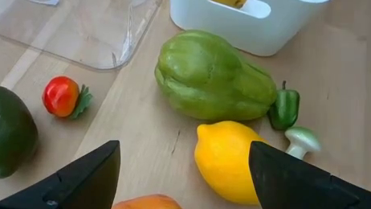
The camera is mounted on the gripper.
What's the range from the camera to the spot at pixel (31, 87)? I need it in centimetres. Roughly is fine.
About 22 cm from the camera.

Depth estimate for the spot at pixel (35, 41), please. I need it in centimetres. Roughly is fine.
Around 25 cm.

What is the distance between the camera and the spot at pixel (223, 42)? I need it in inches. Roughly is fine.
I'd say 8 in.

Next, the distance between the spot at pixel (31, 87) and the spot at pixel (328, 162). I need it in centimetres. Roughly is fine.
I get 27 cm.

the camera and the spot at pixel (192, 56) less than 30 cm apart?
yep

